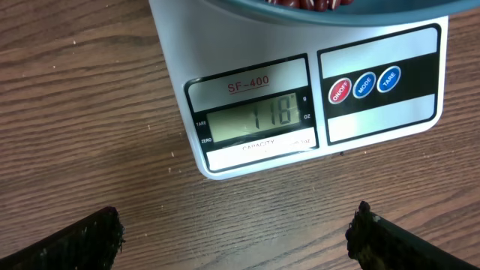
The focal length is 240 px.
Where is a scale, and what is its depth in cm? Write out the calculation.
Location: (297, 93)
Edges: (173, 87), (442, 104)
Size in pixels = √((442 − 173)² + (104 − 87)²) = 270 px
Real size ≈ 15.7 cm
Distance from the camera = focal length × real size / size in pixels = 240 × 15.7 / 270 = 14.0 cm
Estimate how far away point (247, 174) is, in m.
0.165
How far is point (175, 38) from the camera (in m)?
0.125
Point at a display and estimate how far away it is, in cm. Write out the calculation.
Location: (271, 113)
Edges: (211, 128), (297, 107)
Size in pixels = √((297 − 211)² + (128 − 107)²) = 89 px
Real size ≈ 5.0 cm
Distance from the camera = focal length × real size / size in pixels = 240 × 5.0 / 89 = 13.5 cm
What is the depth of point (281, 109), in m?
0.139
